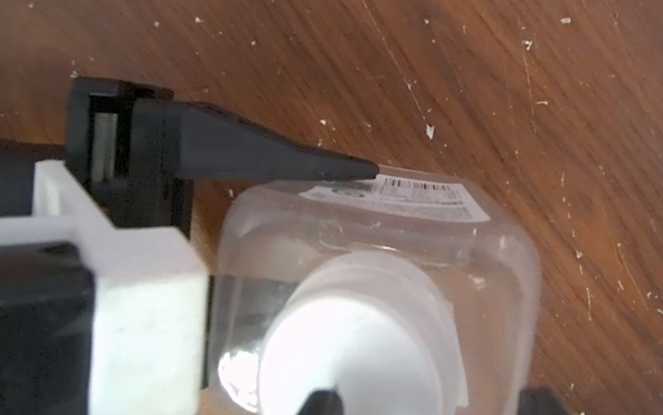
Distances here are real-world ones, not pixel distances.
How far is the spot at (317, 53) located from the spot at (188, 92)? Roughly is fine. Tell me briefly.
Straight line: 7 cm.
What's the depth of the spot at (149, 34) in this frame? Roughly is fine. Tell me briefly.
The camera is 27 cm from the spot at (149, 34).
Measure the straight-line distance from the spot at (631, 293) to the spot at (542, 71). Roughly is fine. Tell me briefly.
Around 12 cm.
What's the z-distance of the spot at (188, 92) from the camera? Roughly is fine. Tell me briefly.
It's roughly 27 cm from the lens.
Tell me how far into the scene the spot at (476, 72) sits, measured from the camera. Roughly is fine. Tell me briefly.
Depth: 26 cm.
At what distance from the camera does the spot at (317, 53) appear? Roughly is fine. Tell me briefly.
Around 26 cm.
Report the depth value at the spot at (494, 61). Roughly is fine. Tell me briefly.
Somewhere near 26 cm.
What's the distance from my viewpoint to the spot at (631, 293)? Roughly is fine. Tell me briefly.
Estimated at 26 cm.
